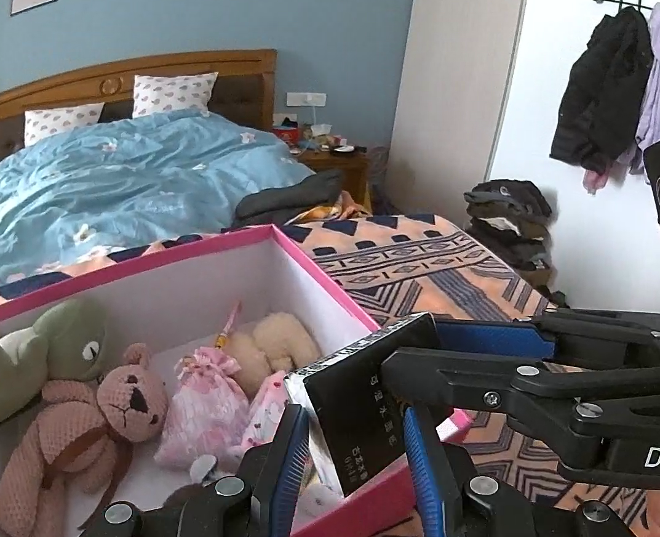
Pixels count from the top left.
> The spot at column 262, row 303 vs the spot at column 168, row 45, which is nearer the lens?
the spot at column 262, row 303
> The spot at column 542, row 41 vs the spot at column 621, row 104, which is nearer the lens?
the spot at column 621, row 104
> The spot at column 177, row 211 vs the spot at column 500, row 91, which is nearer the lens?
the spot at column 177, row 211
> Find the distance between the spot at column 529, row 210 and the camera. Answer in cm. A rough figure will do. Spell it out.
one hundred forty-one centimetres
